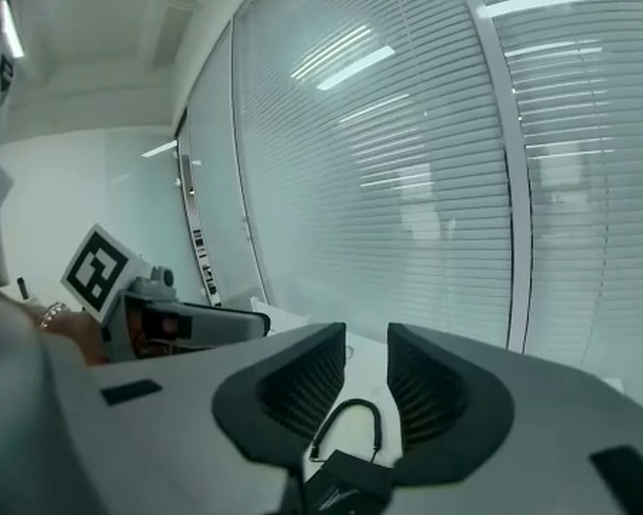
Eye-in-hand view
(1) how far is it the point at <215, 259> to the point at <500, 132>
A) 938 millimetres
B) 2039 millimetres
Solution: B) 2039 millimetres
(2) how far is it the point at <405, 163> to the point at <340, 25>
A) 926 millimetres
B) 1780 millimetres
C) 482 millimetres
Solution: C) 482 millimetres
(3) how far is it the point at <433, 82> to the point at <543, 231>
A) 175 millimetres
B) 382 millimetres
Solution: B) 382 millimetres
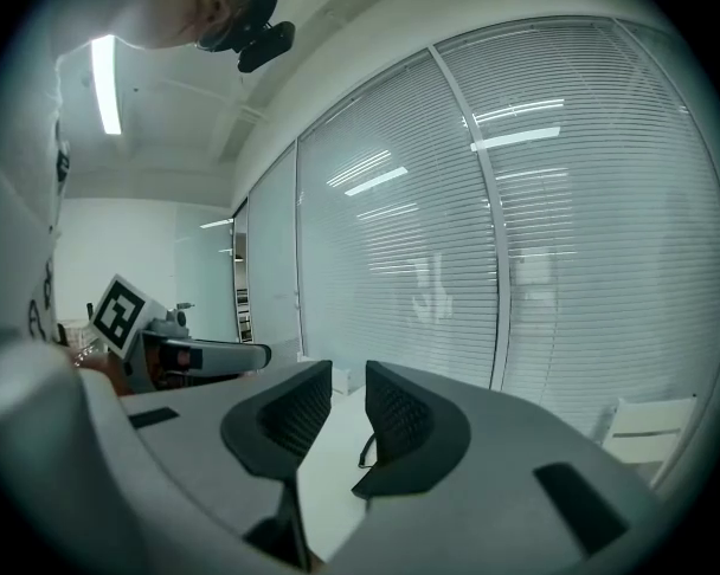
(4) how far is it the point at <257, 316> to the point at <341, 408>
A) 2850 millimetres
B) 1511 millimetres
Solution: B) 1511 millimetres
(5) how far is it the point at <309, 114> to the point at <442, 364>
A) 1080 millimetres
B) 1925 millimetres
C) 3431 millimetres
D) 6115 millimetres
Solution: B) 1925 millimetres
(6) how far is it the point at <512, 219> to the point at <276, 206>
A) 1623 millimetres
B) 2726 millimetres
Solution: A) 1623 millimetres
